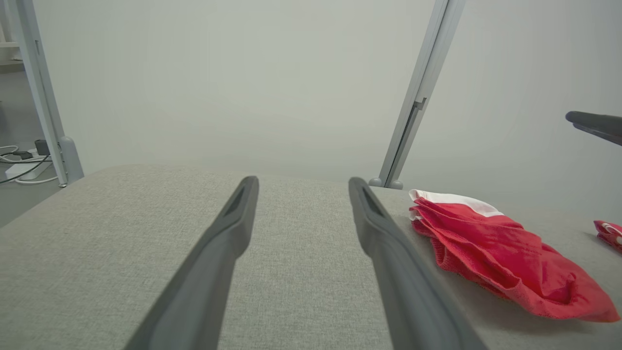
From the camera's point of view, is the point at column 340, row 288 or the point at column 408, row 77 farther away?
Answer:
The point at column 408, row 77
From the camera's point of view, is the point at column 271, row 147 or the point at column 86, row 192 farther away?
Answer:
The point at column 271, row 147
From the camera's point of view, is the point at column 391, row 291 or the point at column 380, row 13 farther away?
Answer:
The point at column 380, row 13
